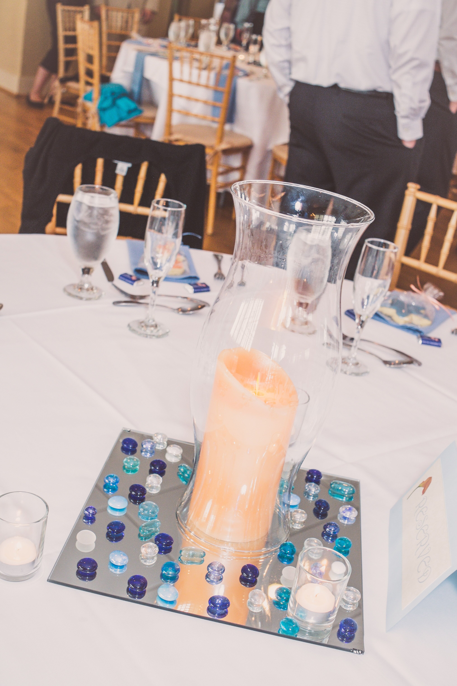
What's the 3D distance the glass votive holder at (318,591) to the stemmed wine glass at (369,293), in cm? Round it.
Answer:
46 cm
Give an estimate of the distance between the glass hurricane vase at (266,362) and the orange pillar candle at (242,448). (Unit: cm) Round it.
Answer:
7 cm
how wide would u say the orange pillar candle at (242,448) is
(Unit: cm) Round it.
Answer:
6 cm
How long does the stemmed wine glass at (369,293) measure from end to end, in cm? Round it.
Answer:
16 cm
